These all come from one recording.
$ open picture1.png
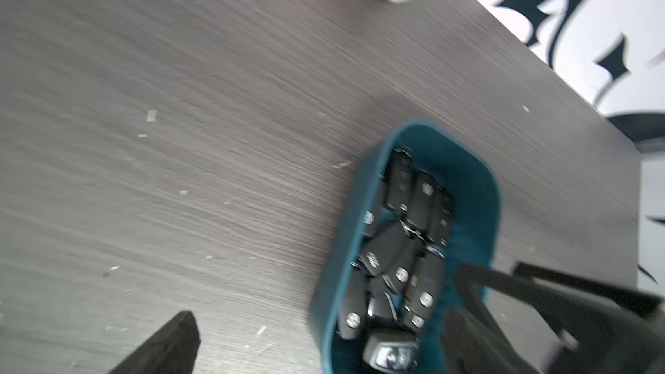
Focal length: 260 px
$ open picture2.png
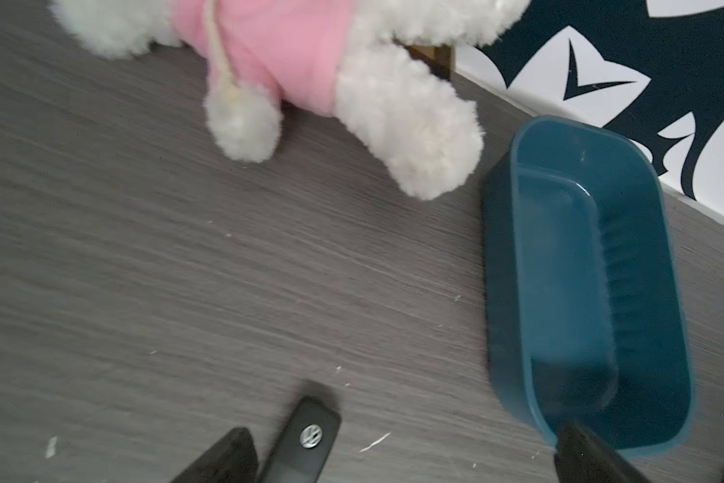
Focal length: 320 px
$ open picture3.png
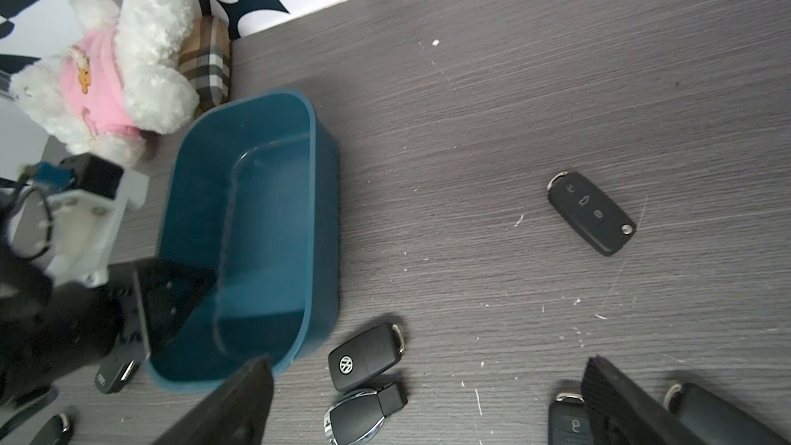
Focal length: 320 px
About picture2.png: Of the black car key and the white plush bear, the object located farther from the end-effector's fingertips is the white plush bear.
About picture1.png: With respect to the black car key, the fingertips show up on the left side of the frame.
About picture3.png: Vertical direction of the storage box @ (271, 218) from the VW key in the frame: up
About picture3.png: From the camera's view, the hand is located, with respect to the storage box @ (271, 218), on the right.
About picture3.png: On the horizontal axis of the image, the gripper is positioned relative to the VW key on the right.
